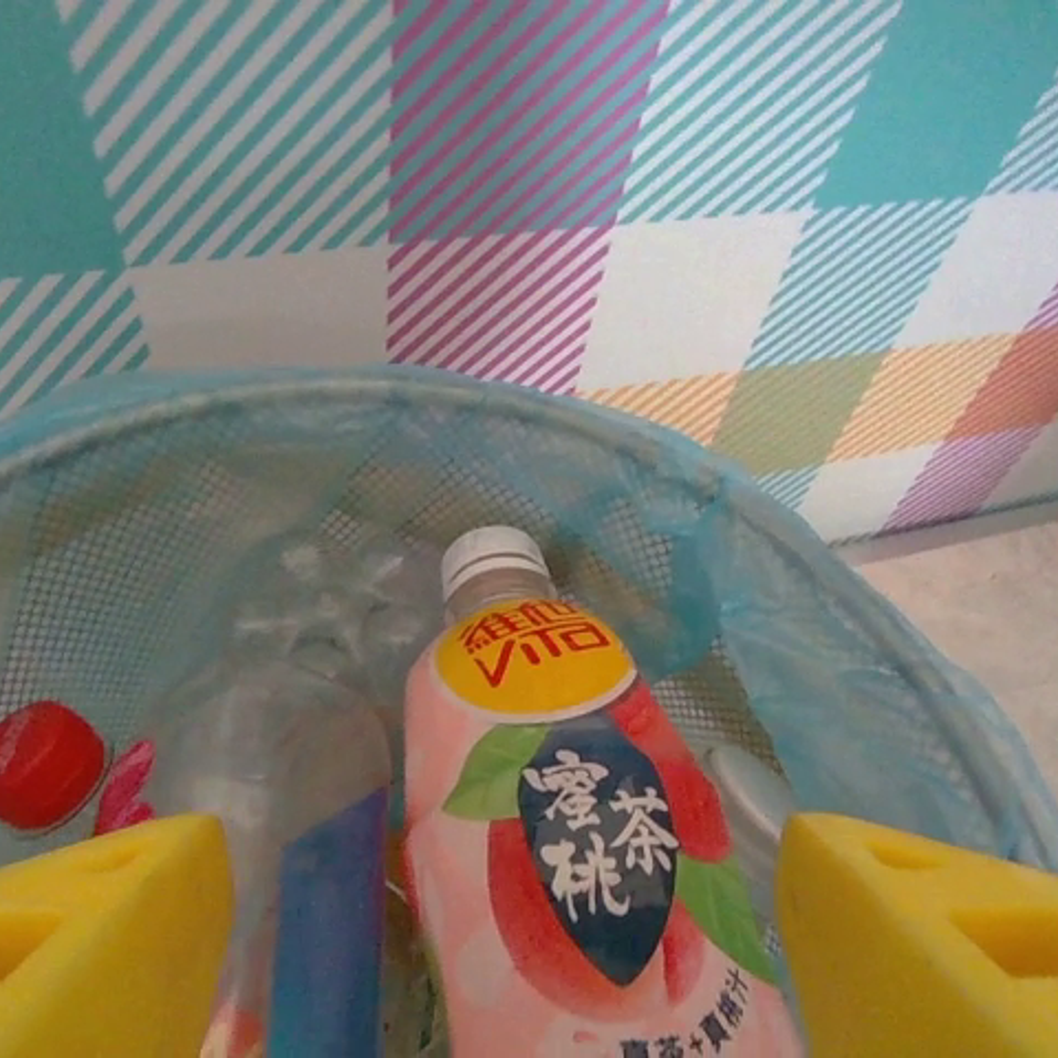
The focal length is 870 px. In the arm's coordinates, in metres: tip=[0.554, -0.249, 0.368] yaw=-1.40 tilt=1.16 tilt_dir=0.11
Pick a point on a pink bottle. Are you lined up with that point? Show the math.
Pink bottle: at (556, 772)
Where the gripper would land if lowered vertically: (448, 1009)
Gap right in the image ≈ 0.019 m
Gap up in the image ≈ 0.038 m
Image right, in the arm's axes = (cos(yaw), sin(yaw)) = (cos(-1.40), sin(-1.40)) = (0.170, -0.985)
Image up, in the arm's axes = (-sin(yaw), cos(yaw)) = (0.985, 0.170)
Move = gap right * image right + gap up * image up = 0.019 * (0.170, -0.985) + 0.038 * (0.985, 0.170) = (0.041, -0.012) m
Goal = tip + move = (0.554, -0.249) + (0.041, -0.012) = (0.595, -0.261) m
Length of the move = sqrt(0.041^2 + (-0.012)^2) = 0.043 m
Lined up (within 0.02 m)? 0.043 >= 0.02, so no
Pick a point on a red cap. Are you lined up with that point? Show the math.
Red cap: at (31, 763)
Where the gripper would land if lowered vertically: (448, 1009)
Gap right in the image ≈ -0.100 m
Gap up in the image ≈ 0.058 m
Image right, in the arm's axes = (cos(yaw), sin(yaw)) = (cos(-1.40), sin(-1.40)) = (0.170, -0.985)
Image up, in the arm's axes = (-sin(yaw), cos(yaw)) = (0.985, 0.170)
Move = gap right * image right + gap up * image up = -0.100 * (0.170, -0.985) + 0.058 * (0.985, 0.170) = (0.040, 0.108) m
Goal = tip + move = (0.554, -0.249) + (0.040, 0.108) = (0.594, -0.141) m
Length of the move = sqrt(0.040^2 + 0.108^2) = 0.115 m
Lined up (within 0.02 m)? 0.115 >= 0.02, so no
